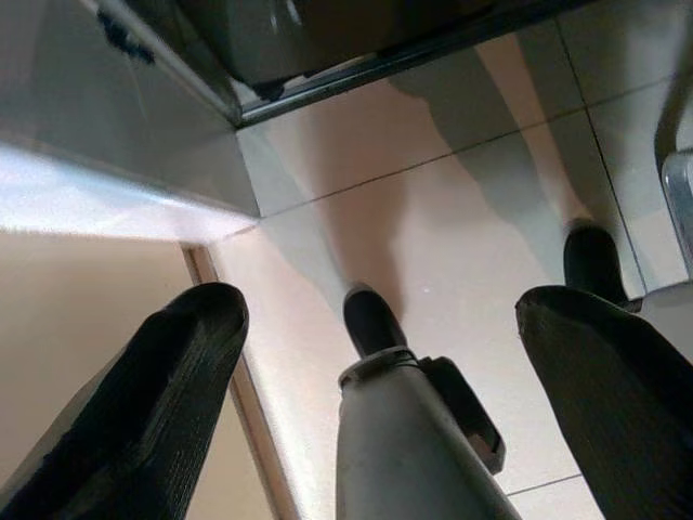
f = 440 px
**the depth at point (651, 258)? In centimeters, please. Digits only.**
60.5

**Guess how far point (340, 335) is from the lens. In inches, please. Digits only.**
25.5

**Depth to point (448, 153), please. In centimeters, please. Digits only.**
61.5

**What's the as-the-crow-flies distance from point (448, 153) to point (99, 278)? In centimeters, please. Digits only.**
45.7

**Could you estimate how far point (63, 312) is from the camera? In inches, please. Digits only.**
13.3

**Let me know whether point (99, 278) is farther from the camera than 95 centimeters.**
no

